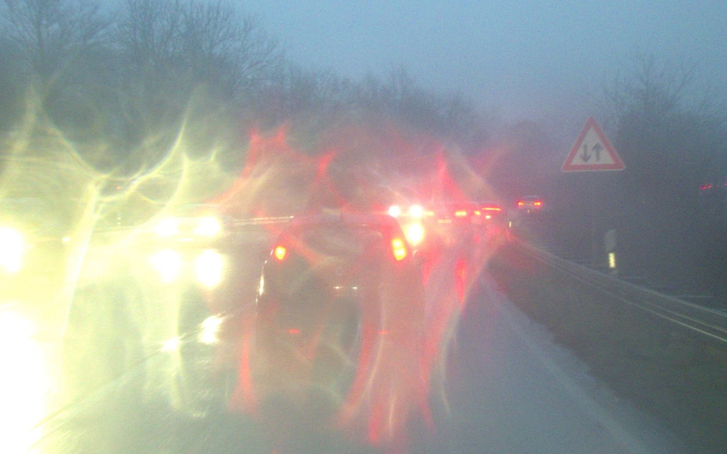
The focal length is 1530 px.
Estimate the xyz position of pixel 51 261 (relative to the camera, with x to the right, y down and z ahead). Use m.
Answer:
(-5.36, 0.58, 26.16)

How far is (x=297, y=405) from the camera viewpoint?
13.7 meters

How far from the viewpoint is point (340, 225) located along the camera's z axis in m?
14.1

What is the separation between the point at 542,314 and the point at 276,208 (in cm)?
705

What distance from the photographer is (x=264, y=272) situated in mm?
13817

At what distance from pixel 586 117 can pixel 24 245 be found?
10.8 meters

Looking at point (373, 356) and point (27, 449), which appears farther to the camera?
point (373, 356)

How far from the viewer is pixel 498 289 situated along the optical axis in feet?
66.3

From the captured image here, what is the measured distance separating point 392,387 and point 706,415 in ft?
11.7

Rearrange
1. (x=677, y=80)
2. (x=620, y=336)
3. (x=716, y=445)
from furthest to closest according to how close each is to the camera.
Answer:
1. (x=677, y=80)
2. (x=620, y=336)
3. (x=716, y=445)

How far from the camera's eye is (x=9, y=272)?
26001 mm

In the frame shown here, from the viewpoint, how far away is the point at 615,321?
18.0m

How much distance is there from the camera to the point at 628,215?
18.0m

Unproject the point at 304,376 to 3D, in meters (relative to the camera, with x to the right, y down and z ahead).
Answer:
(-0.52, 1.32, 13.68)

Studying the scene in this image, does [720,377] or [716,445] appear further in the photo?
[720,377]

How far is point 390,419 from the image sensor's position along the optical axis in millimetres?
13623

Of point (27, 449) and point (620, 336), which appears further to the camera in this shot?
point (620, 336)

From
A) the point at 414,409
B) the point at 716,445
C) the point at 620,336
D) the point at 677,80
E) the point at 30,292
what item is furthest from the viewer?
the point at 30,292

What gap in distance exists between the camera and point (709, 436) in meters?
10.2

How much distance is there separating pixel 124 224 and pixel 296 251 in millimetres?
38931

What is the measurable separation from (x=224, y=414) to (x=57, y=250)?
52.2 ft

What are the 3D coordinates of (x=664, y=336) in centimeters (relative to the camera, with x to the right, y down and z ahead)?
(334, 121, 1702)

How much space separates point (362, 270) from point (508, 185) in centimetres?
675
